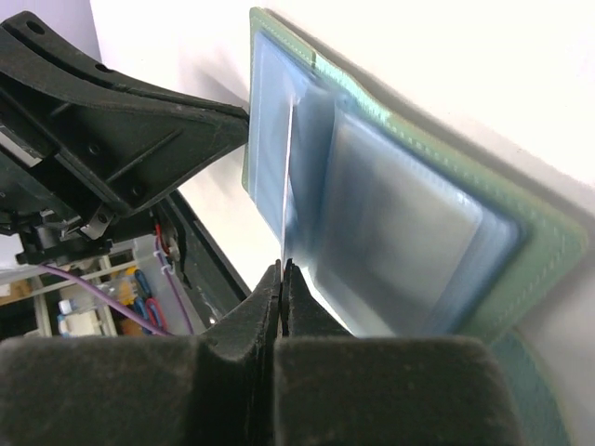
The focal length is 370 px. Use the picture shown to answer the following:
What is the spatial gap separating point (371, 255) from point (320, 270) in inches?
1.59

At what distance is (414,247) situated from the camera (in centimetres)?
11.2

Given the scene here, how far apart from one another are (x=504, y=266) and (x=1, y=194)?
23.1 centimetres

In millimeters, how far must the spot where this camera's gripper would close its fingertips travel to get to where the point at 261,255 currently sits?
96

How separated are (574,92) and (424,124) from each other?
39mm

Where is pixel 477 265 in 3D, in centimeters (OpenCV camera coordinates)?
(4.6, 1.0, 9.3)

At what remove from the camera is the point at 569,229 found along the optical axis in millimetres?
80

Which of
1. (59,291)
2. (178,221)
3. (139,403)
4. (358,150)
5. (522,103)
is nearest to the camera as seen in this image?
(139,403)

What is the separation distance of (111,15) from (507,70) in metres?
0.475

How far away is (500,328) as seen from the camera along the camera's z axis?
0.312 ft

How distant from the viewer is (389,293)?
129mm

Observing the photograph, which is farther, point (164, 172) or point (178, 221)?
point (178, 221)

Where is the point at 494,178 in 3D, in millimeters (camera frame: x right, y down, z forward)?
(48, -11, 90)

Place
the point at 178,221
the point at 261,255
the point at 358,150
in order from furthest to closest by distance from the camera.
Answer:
the point at 178,221
the point at 261,255
the point at 358,150

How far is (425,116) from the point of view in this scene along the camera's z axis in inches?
4.34

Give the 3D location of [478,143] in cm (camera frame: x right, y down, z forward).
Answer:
(4.9, -2.2, 9.9)

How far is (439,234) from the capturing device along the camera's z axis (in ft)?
0.333

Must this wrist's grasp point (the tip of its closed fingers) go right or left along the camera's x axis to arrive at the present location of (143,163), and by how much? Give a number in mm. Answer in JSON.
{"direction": "left", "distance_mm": 77}

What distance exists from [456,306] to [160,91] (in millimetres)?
170

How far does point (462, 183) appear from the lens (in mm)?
95

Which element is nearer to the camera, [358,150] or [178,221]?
[358,150]

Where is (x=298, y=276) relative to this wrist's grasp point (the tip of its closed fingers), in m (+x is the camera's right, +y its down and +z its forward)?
(0.006, -0.002, -0.021)

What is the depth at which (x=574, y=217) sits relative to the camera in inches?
3.31

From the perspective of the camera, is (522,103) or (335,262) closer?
(522,103)

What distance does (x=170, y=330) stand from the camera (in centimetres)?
70.5

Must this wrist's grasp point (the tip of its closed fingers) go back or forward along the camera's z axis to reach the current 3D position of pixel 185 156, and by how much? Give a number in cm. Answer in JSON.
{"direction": "forward", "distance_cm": 4.6}

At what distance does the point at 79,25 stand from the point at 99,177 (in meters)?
0.522
